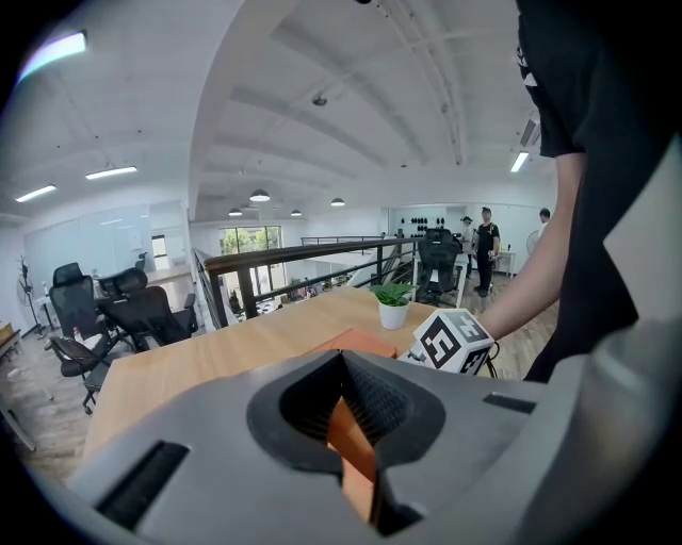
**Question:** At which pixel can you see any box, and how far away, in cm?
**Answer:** (357, 344), 38 centimetres

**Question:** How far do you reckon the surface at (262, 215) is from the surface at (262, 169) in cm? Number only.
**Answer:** 204

